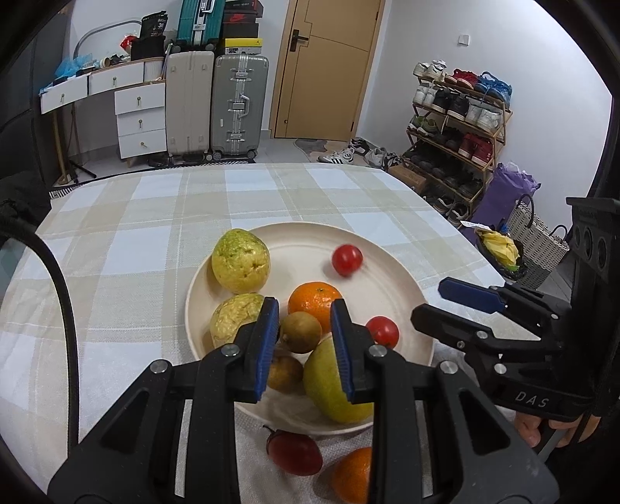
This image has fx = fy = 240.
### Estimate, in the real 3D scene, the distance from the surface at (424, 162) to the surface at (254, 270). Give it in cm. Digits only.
200.9

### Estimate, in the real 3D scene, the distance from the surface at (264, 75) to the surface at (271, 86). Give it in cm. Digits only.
99.1

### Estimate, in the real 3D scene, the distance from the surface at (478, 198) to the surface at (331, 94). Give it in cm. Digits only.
215.8

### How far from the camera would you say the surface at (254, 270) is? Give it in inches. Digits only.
7.9

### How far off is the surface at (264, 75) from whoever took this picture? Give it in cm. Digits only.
143.4

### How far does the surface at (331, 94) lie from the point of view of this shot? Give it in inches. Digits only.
101.2

